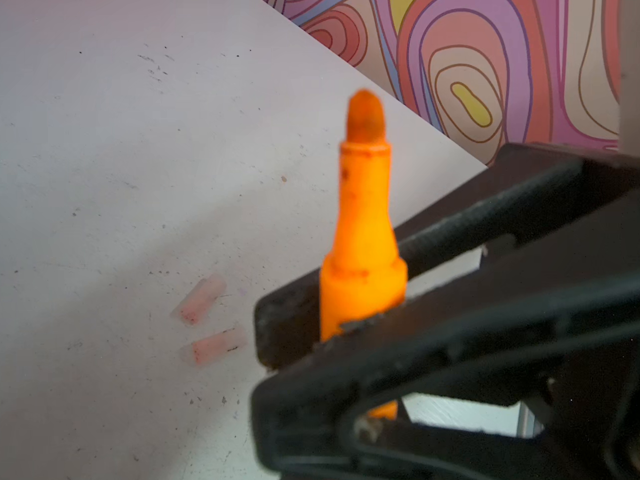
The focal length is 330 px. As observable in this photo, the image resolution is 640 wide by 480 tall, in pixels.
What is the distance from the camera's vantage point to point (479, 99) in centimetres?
55.3

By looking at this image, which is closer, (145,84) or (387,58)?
(145,84)

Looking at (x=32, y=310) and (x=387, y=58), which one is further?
(x=387, y=58)

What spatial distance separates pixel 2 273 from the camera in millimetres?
249

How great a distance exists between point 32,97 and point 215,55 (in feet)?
0.711

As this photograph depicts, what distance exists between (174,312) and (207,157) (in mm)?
165

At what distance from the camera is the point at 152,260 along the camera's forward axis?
28.4 centimetres

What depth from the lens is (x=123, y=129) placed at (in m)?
0.350

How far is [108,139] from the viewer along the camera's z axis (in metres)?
0.338

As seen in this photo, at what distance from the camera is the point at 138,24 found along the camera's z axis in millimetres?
459

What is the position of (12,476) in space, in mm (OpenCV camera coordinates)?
(-160, 116, 197)

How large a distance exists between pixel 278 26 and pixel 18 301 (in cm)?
53.0

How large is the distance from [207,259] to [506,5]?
21.16 inches

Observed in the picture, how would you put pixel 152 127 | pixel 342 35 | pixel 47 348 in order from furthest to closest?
pixel 342 35
pixel 152 127
pixel 47 348

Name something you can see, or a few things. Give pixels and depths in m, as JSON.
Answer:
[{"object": "caps", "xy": [214, 345], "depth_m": 0.259}, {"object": "loose pen cap", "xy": [200, 300], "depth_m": 0.271}]

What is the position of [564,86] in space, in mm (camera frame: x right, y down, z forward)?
(380, -222, 472)

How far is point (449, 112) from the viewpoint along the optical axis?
594 mm

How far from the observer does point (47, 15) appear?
1.352 ft
